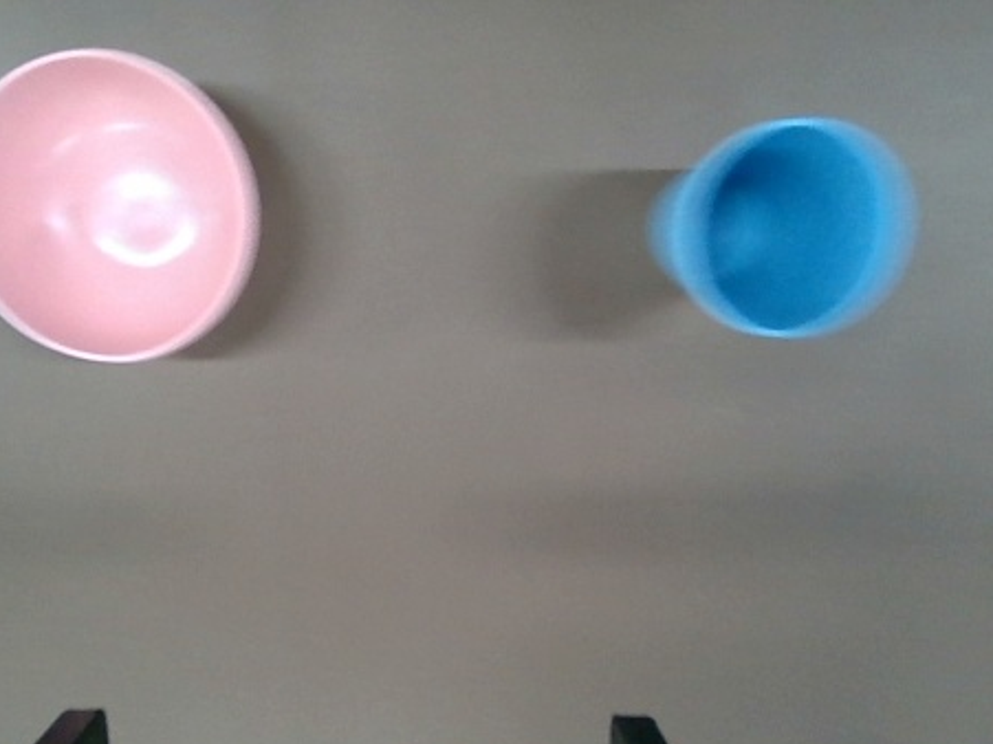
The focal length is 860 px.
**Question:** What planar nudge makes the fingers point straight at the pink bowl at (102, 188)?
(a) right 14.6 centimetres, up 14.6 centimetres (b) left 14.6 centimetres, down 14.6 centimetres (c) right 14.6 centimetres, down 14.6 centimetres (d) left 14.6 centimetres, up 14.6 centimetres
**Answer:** d

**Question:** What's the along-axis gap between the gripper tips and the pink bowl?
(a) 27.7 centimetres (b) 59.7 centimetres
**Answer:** a

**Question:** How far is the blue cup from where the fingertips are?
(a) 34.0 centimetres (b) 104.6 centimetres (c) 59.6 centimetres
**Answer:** a

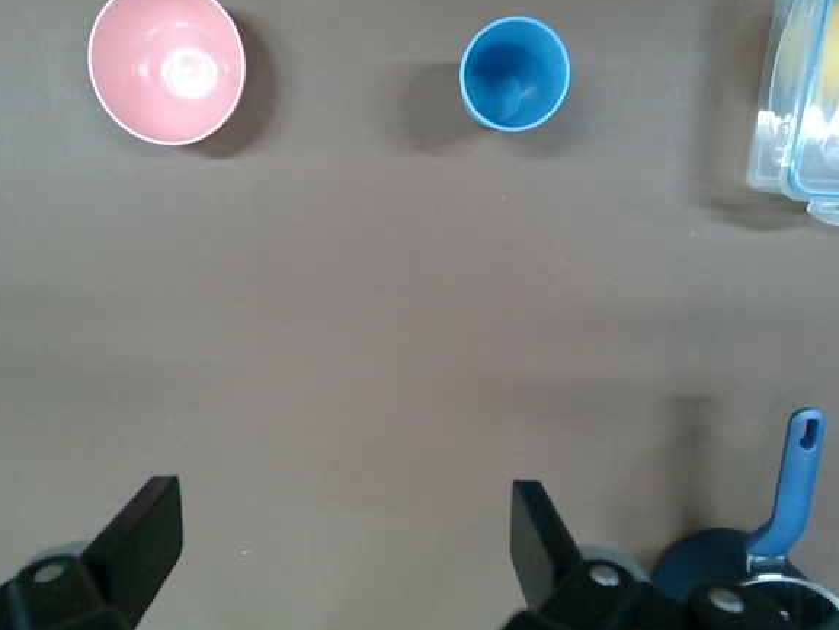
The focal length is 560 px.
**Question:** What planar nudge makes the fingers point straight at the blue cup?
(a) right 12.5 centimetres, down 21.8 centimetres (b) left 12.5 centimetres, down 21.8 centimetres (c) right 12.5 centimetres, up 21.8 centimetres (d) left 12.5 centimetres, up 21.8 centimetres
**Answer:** c

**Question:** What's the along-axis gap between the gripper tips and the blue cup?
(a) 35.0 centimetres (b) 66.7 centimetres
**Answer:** a

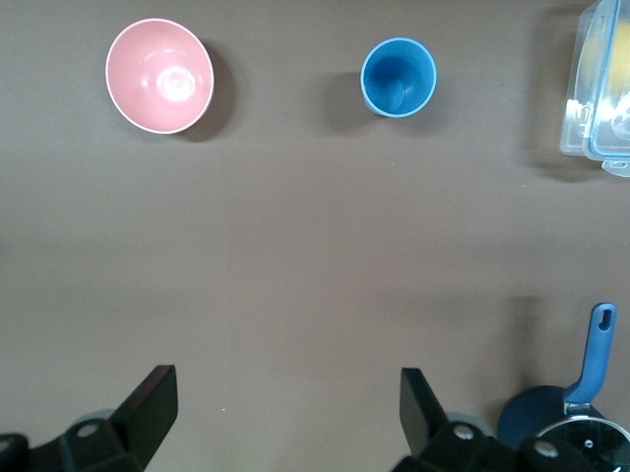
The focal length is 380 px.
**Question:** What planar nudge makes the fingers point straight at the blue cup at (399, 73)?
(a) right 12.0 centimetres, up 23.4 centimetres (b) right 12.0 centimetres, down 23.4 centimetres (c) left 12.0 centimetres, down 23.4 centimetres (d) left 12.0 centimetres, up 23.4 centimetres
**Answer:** a

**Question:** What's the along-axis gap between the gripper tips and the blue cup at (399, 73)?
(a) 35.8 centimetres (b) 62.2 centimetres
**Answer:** a

